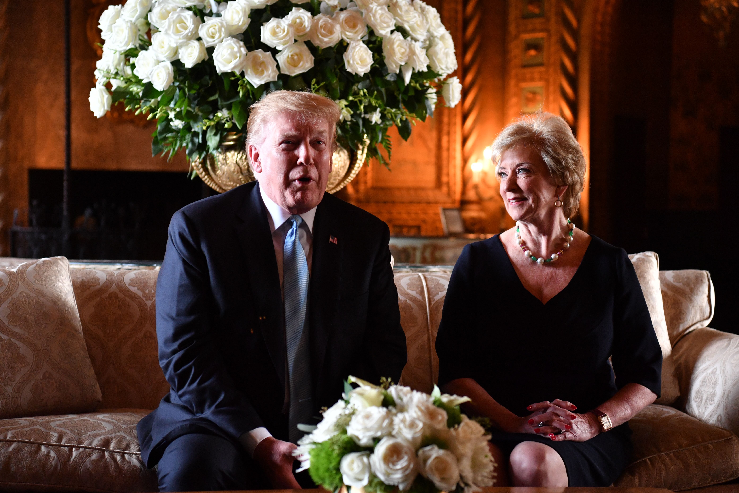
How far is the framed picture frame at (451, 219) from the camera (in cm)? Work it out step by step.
Edge pixels: (452, 208), (452, 235)
Physical size ≈ 29.7 cm
Apparent size = 235 - 208 = 27 px
Focal length ≈ 640 px
Distance from the camera = focal length · physical size / apparent size = 640 · 29.7 / 27 = 704.0 cm
